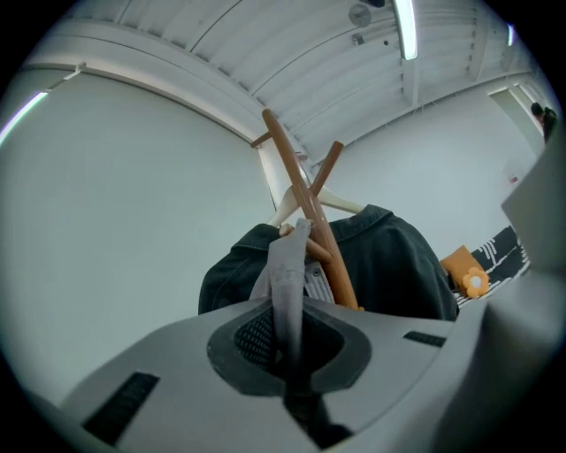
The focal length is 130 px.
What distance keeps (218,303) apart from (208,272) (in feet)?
0.182

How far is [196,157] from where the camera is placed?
0.691 metres

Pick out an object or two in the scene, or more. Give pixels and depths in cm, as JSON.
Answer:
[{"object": "pole", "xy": [305, 200], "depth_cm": 22.3}, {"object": "cap", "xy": [317, 283], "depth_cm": 15.5}]

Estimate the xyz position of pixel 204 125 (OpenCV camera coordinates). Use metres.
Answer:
(-0.645, -0.836, 0.848)

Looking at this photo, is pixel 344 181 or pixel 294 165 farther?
pixel 344 181

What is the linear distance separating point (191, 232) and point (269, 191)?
0.823 meters

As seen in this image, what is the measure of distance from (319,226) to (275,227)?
0.075m

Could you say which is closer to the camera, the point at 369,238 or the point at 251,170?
the point at 369,238

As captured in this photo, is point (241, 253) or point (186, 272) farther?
point (186, 272)

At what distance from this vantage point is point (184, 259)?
45.2cm

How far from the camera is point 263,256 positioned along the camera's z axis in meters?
0.207

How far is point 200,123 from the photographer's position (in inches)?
32.03

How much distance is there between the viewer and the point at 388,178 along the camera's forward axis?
1.579 meters

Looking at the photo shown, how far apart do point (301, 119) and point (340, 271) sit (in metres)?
2.073

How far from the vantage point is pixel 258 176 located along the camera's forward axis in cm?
117.8

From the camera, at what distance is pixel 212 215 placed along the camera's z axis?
646 millimetres

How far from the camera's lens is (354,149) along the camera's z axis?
73.36 inches

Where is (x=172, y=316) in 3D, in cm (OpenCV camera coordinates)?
(-37.9, 30.7, 32.5)
